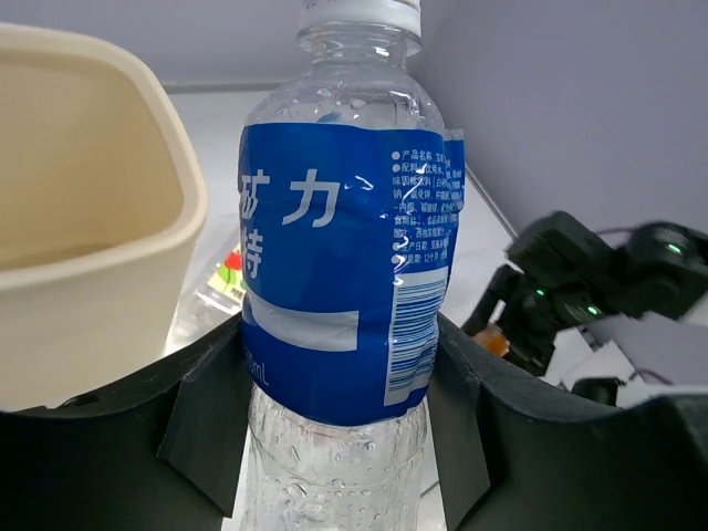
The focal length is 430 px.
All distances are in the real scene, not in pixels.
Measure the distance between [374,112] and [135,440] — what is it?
0.251 ft

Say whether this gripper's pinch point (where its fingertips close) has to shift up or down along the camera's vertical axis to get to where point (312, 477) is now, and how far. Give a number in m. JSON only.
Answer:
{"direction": "down", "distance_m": 0.042}

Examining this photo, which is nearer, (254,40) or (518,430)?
(518,430)

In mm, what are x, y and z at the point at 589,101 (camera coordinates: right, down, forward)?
(401, -295, 741)

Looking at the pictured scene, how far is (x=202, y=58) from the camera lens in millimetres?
707

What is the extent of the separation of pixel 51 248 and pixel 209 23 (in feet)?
1.355

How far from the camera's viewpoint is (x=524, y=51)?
804mm

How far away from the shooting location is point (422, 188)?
0.095 meters

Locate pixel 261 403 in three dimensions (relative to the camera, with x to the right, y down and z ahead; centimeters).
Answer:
(-2.6, 3.6, 11.7)

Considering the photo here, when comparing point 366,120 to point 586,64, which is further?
point 586,64

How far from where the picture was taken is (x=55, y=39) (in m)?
0.313

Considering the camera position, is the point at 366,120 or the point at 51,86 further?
the point at 51,86

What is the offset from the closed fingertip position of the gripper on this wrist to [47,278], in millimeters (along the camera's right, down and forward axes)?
(-166, -13, 88)

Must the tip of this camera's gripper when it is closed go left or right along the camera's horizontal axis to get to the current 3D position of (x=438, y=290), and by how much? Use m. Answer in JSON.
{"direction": "right", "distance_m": 0.026}

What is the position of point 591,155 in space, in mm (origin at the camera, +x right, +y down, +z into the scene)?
(416, -206, 761)

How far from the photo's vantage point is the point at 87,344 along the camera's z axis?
0.349 meters

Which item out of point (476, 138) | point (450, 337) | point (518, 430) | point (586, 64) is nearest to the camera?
point (518, 430)

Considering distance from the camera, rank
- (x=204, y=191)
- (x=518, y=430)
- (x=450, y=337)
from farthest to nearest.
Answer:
1. (x=204, y=191)
2. (x=450, y=337)
3. (x=518, y=430)

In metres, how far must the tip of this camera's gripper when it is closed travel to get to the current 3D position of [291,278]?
0.055

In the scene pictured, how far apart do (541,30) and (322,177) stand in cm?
86.5

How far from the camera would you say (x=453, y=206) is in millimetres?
104

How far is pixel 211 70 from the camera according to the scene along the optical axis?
735mm

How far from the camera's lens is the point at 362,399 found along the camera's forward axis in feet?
0.335

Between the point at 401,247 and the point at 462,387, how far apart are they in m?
0.032

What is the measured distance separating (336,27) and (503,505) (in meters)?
0.106

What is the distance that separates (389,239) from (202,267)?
0.508m

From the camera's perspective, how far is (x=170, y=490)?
0.246 feet
